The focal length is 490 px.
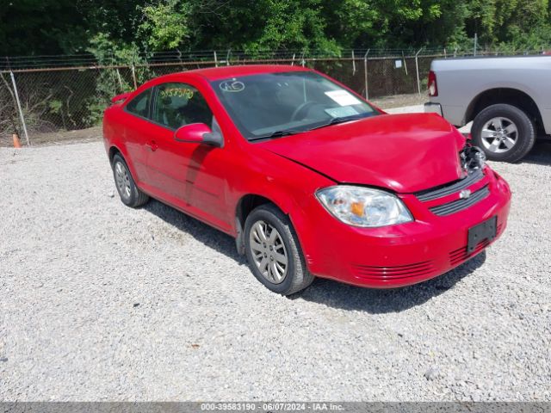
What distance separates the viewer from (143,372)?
291 cm

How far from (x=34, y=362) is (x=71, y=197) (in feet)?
13.1

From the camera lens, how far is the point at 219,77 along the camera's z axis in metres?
4.37

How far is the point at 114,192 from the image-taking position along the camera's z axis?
679cm

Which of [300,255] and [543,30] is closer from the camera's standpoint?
[300,255]

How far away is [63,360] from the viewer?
3076mm

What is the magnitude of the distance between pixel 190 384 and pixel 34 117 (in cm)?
1416

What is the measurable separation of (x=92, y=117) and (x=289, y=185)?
15101 millimetres

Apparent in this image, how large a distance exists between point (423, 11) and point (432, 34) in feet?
9.57

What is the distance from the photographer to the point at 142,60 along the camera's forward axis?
1800 cm

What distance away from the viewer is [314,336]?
3.14 m

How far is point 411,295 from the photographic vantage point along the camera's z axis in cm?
355

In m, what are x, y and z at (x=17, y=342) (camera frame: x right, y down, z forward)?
(-1.74, 0.92, 3.31)

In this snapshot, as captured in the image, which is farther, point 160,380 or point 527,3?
point 527,3

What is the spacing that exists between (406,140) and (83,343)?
2602 mm

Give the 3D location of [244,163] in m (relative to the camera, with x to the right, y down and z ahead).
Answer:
(-0.23, -0.32, 3.63)

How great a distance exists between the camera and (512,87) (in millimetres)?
6656

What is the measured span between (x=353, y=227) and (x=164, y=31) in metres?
16.5

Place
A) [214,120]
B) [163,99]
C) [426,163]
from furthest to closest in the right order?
[163,99]
[214,120]
[426,163]

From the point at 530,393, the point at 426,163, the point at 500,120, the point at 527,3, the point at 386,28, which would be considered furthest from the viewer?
the point at 527,3

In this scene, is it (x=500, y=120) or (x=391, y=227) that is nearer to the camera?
(x=391, y=227)

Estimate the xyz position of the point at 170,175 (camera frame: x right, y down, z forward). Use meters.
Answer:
(-0.98, -0.29, 4.61)

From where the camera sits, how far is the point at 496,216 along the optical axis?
3443 millimetres
